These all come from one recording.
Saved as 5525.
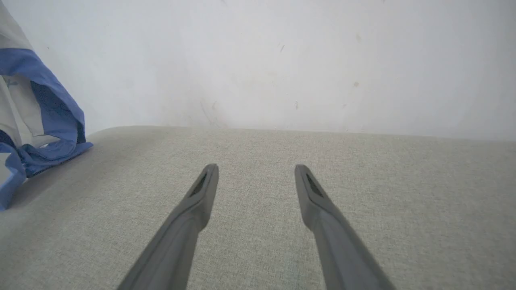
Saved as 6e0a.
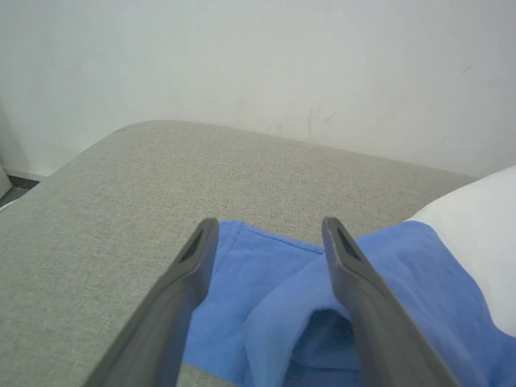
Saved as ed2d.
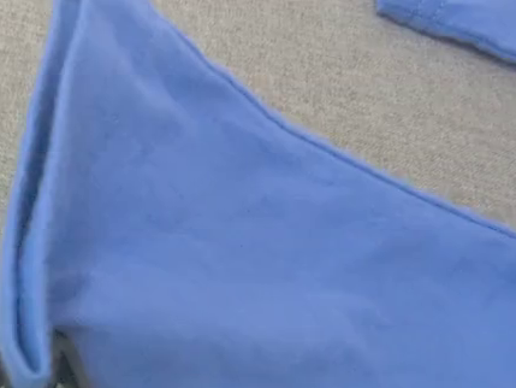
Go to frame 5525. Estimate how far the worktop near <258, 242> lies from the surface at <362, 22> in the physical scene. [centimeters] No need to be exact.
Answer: Roughly 40 cm.
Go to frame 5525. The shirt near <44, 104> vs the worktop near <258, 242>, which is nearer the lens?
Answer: The worktop.
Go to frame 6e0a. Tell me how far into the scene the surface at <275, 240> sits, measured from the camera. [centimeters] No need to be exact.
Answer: Roughly 22 cm.
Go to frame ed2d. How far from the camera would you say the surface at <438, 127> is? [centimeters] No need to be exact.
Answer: Roughly 23 cm.
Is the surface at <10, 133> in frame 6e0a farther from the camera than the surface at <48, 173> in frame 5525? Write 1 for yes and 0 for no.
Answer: 1
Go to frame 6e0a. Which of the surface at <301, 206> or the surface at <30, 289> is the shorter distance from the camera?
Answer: The surface at <30, 289>.
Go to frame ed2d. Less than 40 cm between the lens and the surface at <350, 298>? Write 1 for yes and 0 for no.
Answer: 1
